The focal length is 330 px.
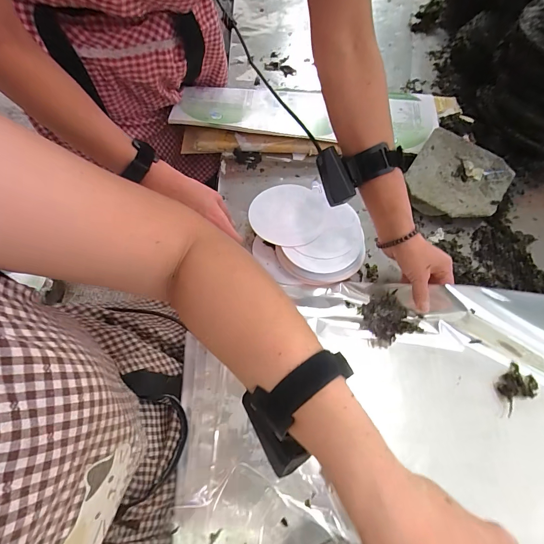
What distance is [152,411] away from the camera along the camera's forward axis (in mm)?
398

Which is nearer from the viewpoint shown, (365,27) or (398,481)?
(398,481)

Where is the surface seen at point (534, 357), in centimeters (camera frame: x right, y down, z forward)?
(34.3, 11.2, 43.9)

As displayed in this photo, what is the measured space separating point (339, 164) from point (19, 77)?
34.8cm

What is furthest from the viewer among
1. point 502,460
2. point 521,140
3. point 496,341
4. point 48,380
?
point 521,140

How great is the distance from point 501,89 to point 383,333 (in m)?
0.500

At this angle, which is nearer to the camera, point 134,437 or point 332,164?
point 134,437

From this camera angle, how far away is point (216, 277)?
245mm

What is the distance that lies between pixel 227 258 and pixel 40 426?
0.482 ft

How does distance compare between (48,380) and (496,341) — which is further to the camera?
(496,341)

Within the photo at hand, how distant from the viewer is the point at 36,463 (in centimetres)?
16.1

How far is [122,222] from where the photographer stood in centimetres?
21.5

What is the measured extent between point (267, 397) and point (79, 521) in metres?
0.137

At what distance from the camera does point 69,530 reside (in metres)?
0.197

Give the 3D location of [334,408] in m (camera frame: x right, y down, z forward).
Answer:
(0.040, 0.088, 0.214)

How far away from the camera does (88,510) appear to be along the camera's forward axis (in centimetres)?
21.2

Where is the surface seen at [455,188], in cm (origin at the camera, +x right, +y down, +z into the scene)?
(29.9, -13.6, 54.9)

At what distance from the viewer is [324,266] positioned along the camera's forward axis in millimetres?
484

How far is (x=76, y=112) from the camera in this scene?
0.356 m

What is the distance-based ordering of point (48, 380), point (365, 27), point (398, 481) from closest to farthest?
1. point (48, 380)
2. point (398, 481)
3. point (365, 27)

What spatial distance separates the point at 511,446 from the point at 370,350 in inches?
7.70

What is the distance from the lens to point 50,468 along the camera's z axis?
0.552ft

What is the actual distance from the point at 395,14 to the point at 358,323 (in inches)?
32.73
